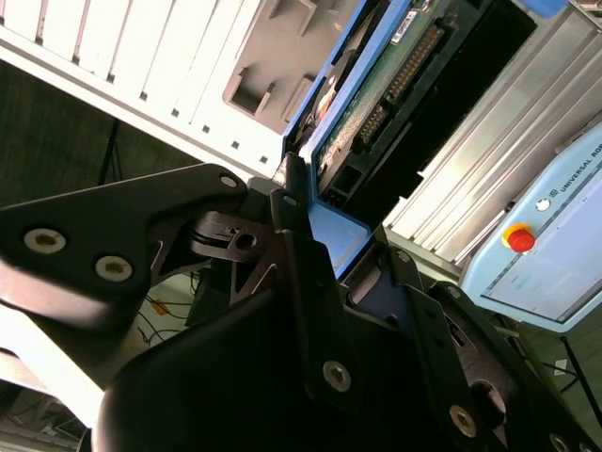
Between the spot at (16, 201) and the spot at (345, 17), the one lying at greater depth is the spot at (16, 201).
The spot at (266, 379) is at a depth of seven centimetres.
The camera's distance to the spot at (125, 99) comes out to forty-four centimetres.
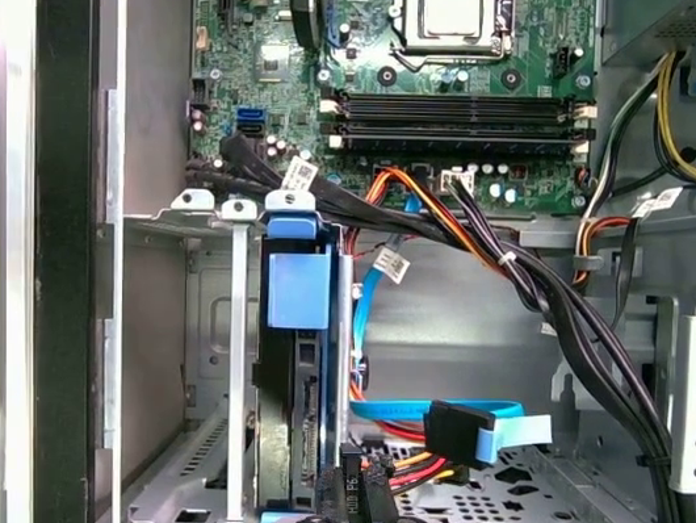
Between the spot at (63, 256) and the spot at (134, 359), the one lying at greater depth is the spot at (134, 359).
The spot at (617, 137) is at a depth of thirty-two centimetres.
The camera's distance to the spot at (456, 302) comes out to thirty-four centimetres.
